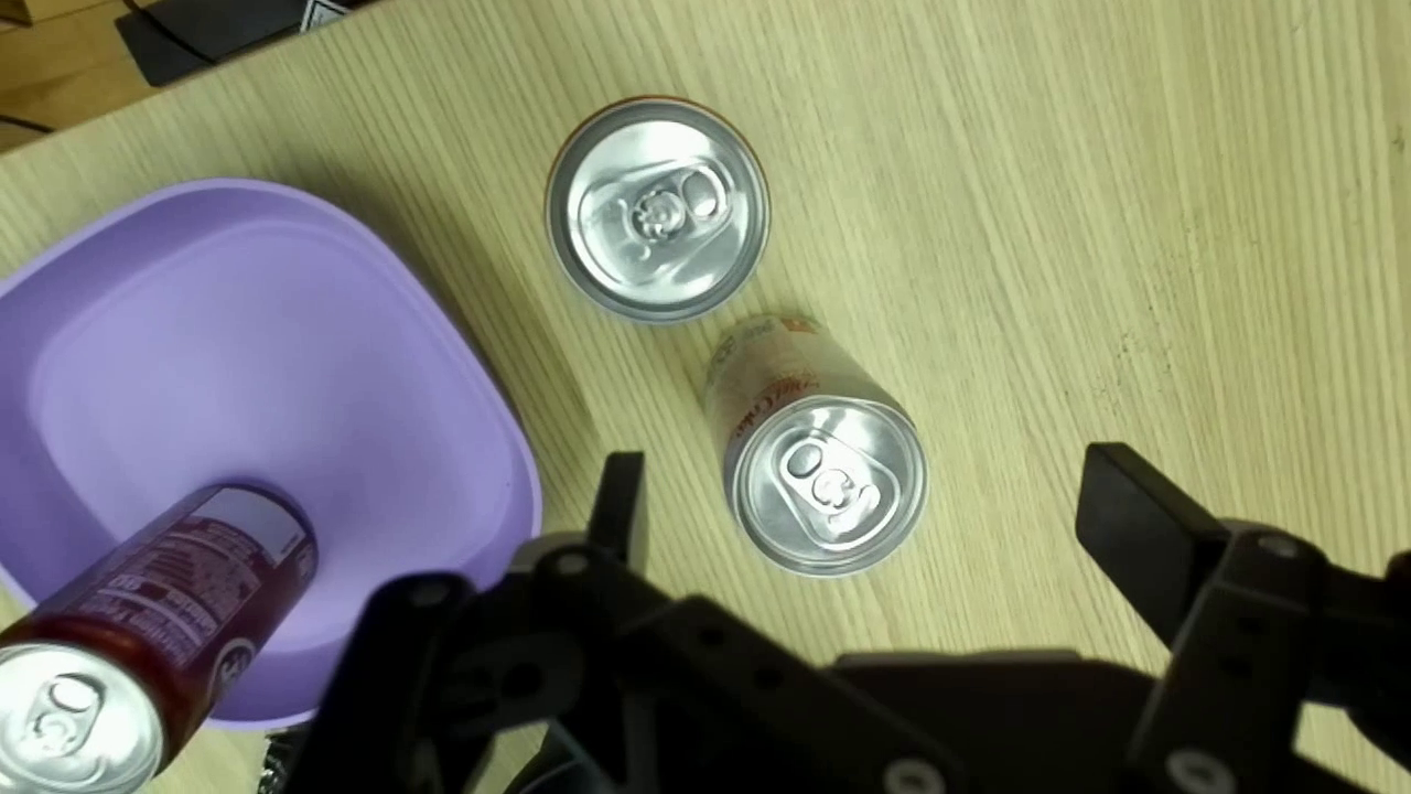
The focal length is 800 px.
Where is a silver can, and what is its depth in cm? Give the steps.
Pixel: (816, 431)
Opposite edges: (735, 517), (872, 380)
Span in the image = √((872 − 735)² + (517 − 380)²) = 194 px
True span ≈ 5.3 cm
Depth = focal length × true span ÷ span in the image = 800 × 5.3 ÷ 194 = 21.9 cm
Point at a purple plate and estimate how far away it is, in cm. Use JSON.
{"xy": [233, 349], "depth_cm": 29.5}
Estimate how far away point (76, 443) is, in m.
0.300
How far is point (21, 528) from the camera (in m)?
0.290
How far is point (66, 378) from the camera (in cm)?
29.3
